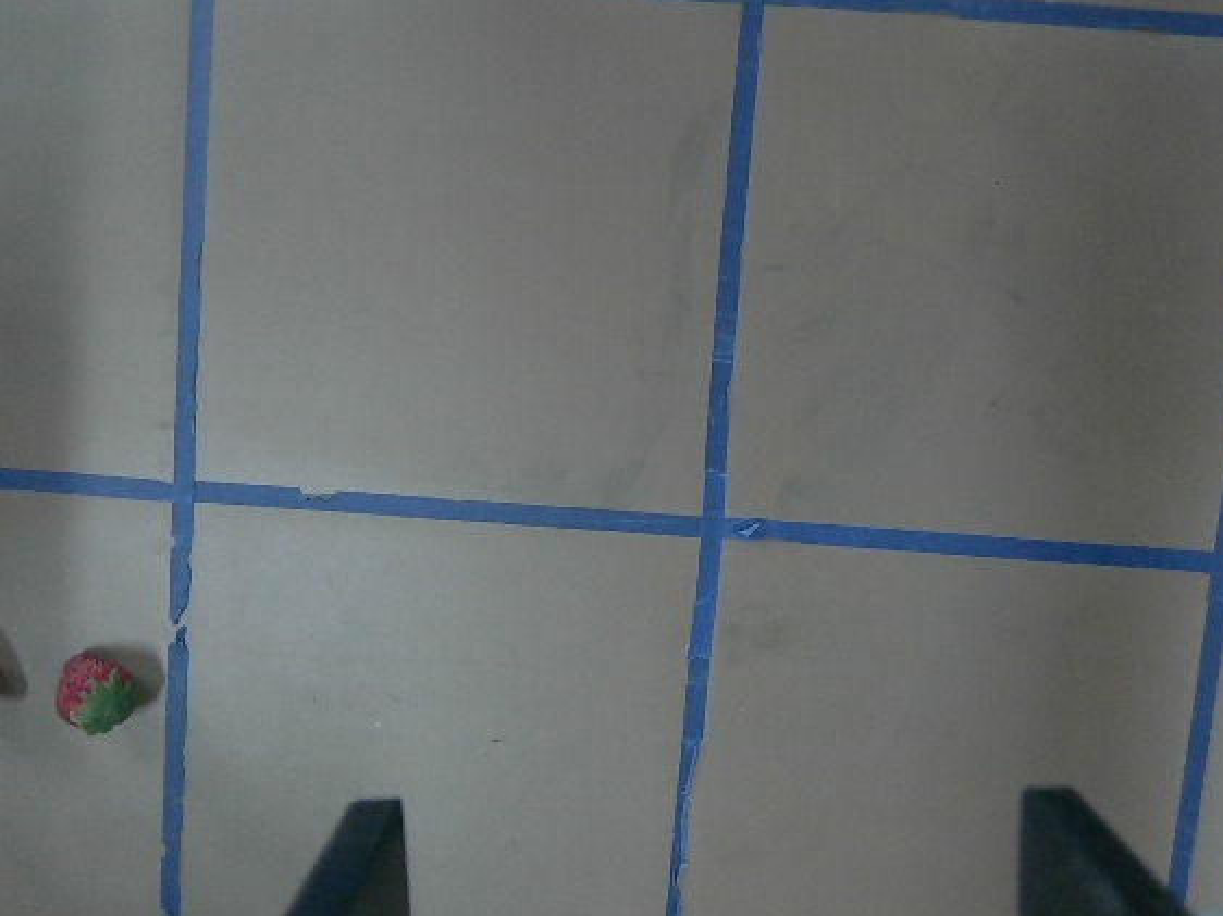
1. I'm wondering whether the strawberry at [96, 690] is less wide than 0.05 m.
Yes.
